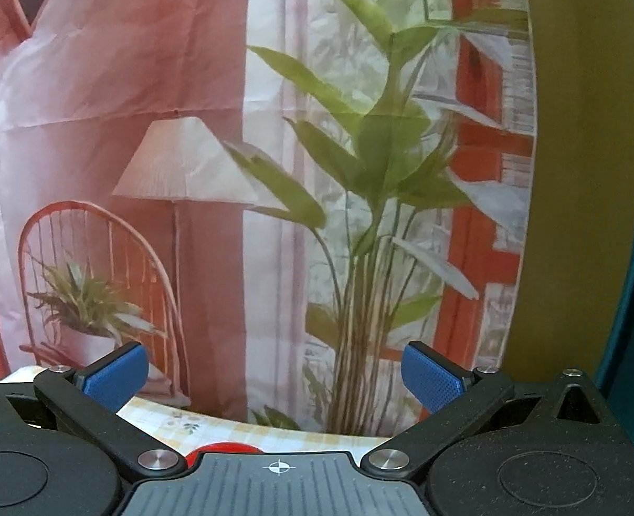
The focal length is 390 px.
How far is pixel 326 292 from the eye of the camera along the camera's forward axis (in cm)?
55.5

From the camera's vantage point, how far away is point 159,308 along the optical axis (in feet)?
2.01

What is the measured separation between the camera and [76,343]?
67.6cm

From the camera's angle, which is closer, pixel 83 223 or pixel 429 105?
pixel 429 105

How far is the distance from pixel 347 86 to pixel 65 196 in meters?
0.51

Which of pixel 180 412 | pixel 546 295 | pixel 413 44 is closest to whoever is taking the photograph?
pixel 413 44

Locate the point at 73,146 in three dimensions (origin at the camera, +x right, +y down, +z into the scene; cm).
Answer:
(-41.2, -19.1, 55.9)

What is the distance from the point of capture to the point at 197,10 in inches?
18.49

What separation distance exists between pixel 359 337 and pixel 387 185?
0.722ft

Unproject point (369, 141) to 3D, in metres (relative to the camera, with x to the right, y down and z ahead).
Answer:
(0.069, -0.149, 0.490)

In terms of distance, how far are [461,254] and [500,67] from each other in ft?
0.85

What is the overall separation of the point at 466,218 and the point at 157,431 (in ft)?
1.75

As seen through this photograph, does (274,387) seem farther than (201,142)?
Yes

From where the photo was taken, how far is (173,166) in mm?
538

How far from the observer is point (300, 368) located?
1.955 feet

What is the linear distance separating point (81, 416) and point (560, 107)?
0.60 meters

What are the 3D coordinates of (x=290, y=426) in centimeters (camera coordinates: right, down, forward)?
(-4.1, 28.8, 63.0)

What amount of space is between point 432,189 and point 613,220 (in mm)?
306

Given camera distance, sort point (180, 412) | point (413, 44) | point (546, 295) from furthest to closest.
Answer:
point (180, 412) > point (546, 295) > point (413, 44)

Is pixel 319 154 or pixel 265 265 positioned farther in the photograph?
pixel 265 265

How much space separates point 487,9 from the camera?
0.42 m

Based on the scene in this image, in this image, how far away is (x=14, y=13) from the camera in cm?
50.8

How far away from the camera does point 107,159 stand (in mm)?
553
